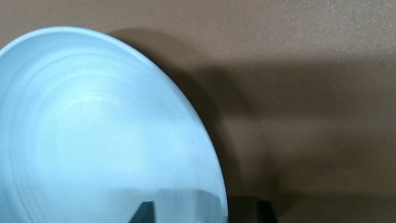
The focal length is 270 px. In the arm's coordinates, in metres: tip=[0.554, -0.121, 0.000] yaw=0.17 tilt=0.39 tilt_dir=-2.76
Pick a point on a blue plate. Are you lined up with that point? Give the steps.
Blue plate: at (89, 155)
Where the gripper would land: (207, 210)
Error right in the picture ≈ -0.094 m
Error up in the picture ≈ 0.024 m
Picture right, in the arm's axes = (cos(yaw), sin(yaw)) = (cos(0.17), sin(0.17)) = (0.986, 0.169)
Picture up, in the arm's axes = (-sin(yaw), cos(yaw)) = (-0.169, 0.986)
Move = error right × picture right + error up × picture up = -0.094 × (0.986, 0.169) + 0.024 × (-0.169, 0.986) = (-0.097, 0.008) m
New position = tip + move = (0.554, -0.121) + (-0.097, 0.008) = (0.457, -0.113) m
Distance to move = √((-0.097)² + 0.008²) = 0.097 m
Lined up (within 0.02 m)? 0.097 ≥ 0.02, so no
